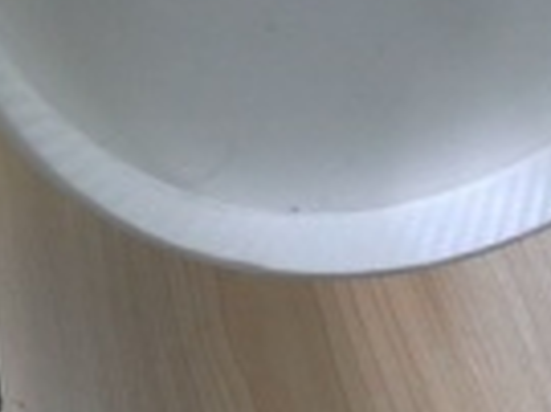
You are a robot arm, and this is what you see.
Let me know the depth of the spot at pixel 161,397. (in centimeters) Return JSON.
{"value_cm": 20.0}
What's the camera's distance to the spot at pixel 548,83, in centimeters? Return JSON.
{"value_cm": 12.2}
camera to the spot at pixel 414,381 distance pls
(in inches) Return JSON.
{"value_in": 7.6}
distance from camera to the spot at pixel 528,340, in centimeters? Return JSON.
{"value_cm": 19.4}
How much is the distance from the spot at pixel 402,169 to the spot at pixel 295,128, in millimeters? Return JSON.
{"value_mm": 16}
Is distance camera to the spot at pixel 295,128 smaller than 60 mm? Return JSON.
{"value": false}
